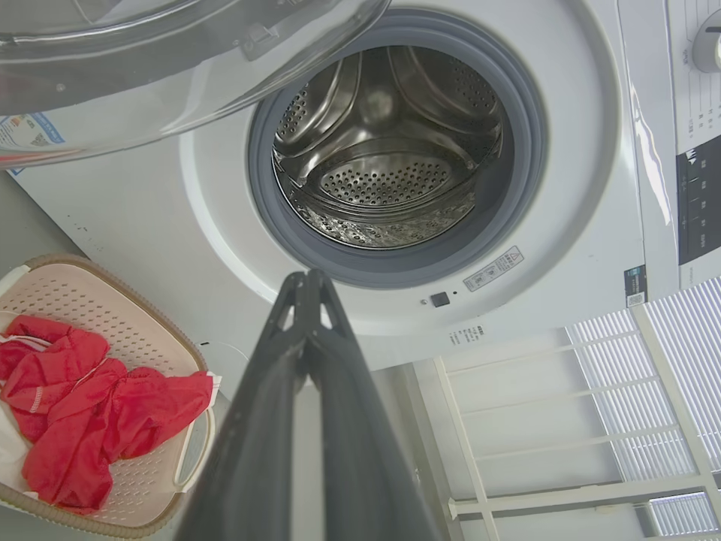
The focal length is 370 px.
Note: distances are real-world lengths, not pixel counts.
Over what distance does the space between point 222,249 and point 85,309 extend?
19.4 centimetres

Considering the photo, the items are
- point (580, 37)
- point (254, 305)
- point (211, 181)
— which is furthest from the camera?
point (254, 305)

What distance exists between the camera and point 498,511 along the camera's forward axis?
2438 millimetres

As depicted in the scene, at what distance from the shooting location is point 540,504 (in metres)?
2.350

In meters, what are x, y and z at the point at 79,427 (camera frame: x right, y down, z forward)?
(-0.341, 0.193, 0.406)

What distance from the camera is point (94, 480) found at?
1.317ft

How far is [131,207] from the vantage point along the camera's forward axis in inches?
18.23

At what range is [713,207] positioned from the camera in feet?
1.507

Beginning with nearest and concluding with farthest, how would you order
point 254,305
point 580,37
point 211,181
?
1. point 580,37
2. point 211,181
3. point 254,305

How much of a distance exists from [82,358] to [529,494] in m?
2.699

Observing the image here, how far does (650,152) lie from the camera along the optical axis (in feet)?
1.369

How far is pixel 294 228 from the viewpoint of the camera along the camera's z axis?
509 millimetres

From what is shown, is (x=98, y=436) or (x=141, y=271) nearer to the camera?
(x=98, y=436)

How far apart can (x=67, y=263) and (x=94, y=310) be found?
0.096 m

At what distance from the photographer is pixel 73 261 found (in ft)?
1.238

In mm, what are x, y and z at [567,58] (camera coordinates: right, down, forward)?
(204, -209, 376)

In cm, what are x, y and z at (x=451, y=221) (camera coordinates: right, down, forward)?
(12.4, -6.8, 52.9)

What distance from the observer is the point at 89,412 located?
0.421 m

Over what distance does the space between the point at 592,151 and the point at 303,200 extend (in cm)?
34.6

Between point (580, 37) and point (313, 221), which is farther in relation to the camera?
point (313, 221)

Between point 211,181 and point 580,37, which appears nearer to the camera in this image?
point 580,37

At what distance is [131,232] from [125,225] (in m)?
0.012

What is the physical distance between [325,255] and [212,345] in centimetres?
27.4
